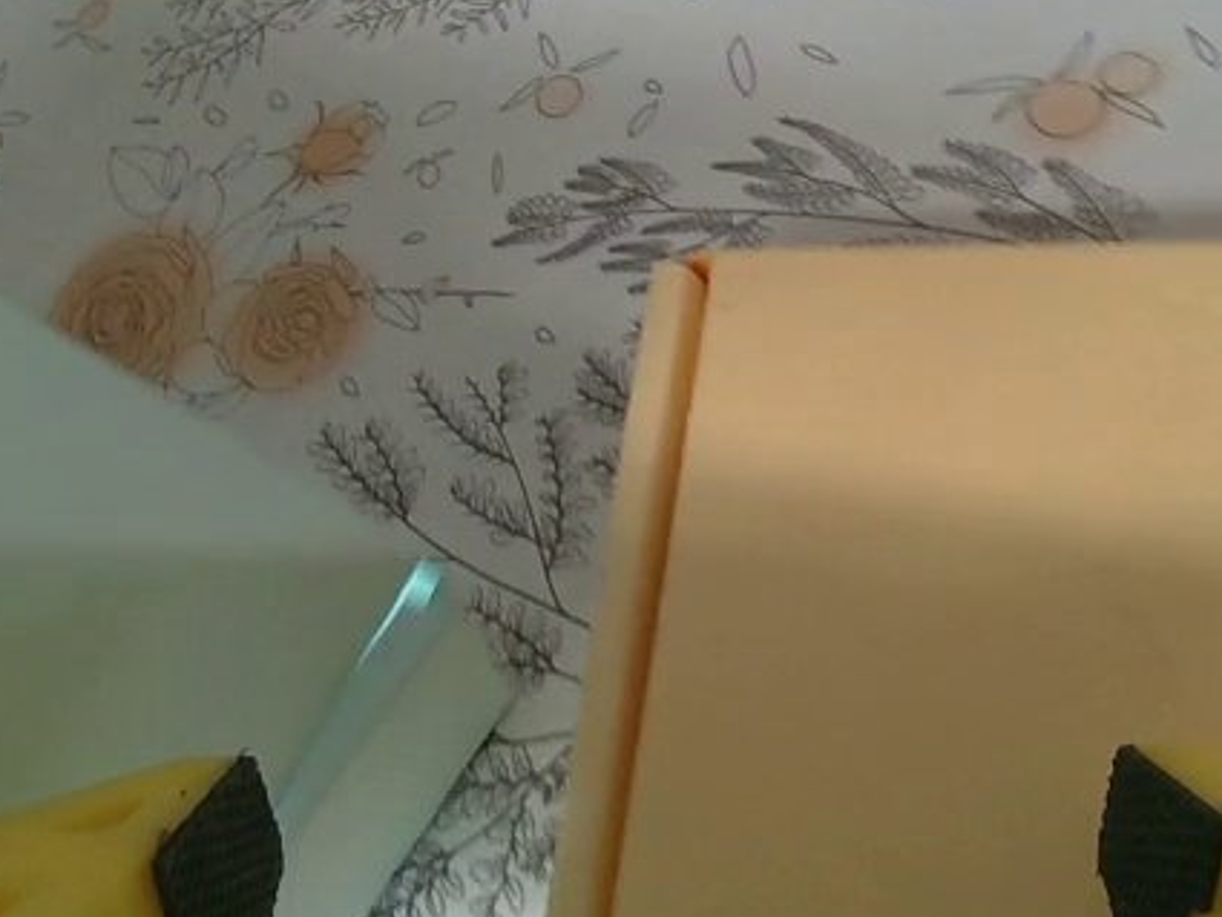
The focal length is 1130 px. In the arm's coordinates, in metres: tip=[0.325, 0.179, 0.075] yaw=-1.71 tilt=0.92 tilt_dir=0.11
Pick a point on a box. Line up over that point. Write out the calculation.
Box: at (973, 518)
Spot straight below the gripper: (755, 819)
Gap right in the image ≈ 0.024 m
Gap up in the image ≈ 0.029 m
Image right, in the arm's axes = (cos(yaw), sin(yaw)) = (cos(-1.71), sin(-1.71)) = (-0.139, -0.990)
Image up, in the arm's axes = (-sin(yaw), cos(yaw)) = (0.990, -0.139)
Move = gap right × image right + gap up × image up = 0.024 × (-0.139, -0.990) + 0.029 × (0.990, -0.139) = (0.025, -0.028) m
Goal = tip + move = (0.325, 0.179) + (0.025, -0.028) = (0.350, 0.151) m
Length of the move = √(0.025² + (-0.028)²) = 0.038 m
Lined up before moving (within 0.02 m)? 0.038 ≥ 0.02, so no
